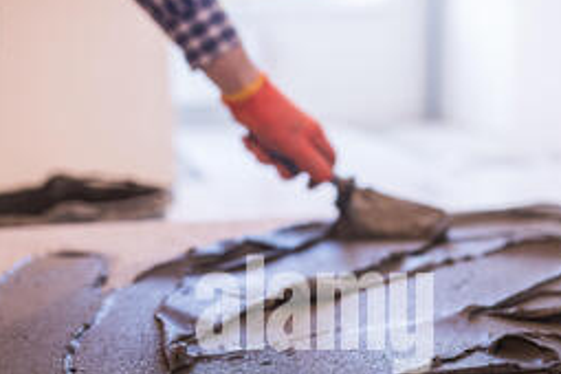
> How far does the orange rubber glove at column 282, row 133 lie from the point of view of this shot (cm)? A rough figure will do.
It's 191 cm away.
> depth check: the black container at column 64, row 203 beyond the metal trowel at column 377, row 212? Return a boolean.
True
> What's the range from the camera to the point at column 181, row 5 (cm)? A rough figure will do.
Approximately 178 cm.
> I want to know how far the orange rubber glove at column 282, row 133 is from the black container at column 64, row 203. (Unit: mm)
About 753 mm apart.
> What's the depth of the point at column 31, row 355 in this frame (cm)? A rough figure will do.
About 158 cm from the camera.
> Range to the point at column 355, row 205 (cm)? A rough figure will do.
Approximately 198 cm.
